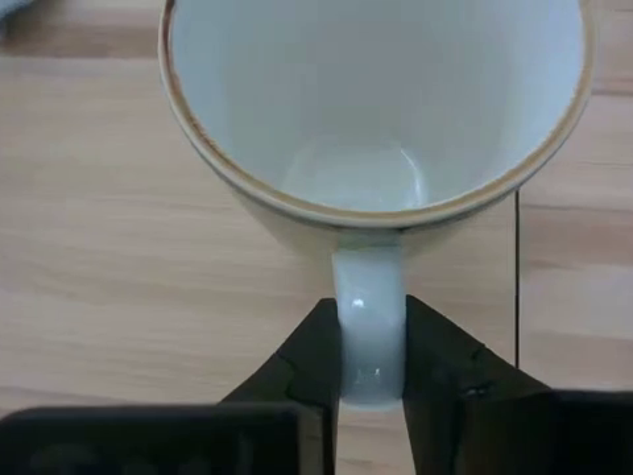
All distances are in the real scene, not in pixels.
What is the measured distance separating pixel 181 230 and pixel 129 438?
24.9cm

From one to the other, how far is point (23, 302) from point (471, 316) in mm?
280

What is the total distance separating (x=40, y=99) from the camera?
296 mm

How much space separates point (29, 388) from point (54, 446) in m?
0.292

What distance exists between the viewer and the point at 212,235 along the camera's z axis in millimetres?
271

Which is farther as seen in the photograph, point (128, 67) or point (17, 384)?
point (128, 67)

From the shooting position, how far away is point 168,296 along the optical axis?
26.7 centimetres

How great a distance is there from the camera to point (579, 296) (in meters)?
0.258

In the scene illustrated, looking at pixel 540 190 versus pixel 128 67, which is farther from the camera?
pixel 128 67

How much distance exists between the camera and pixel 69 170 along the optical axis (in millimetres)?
285

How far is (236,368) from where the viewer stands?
25.2 cm

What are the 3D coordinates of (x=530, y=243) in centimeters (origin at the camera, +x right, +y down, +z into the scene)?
(13.5, 0.4, 26.7)

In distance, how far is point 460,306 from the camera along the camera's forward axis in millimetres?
249

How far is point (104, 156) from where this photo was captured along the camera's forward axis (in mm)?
286

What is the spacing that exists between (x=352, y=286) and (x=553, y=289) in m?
0.217

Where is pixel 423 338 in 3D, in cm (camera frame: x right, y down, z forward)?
(2.0, 1.9, 8.0)

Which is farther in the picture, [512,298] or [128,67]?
[128,67]

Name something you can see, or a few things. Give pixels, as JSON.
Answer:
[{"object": "cream-white mug", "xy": [376, 107]}]
